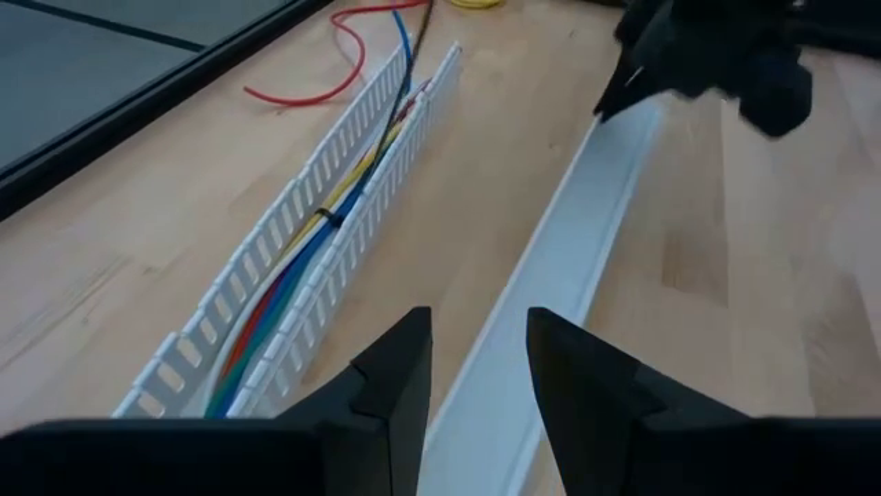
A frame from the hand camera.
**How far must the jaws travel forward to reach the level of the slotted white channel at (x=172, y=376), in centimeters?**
approximately 10.0cm

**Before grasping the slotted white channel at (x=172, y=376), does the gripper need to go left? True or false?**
true

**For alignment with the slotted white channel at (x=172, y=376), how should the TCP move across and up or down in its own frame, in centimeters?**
left 15.4cm and down 8.6cm

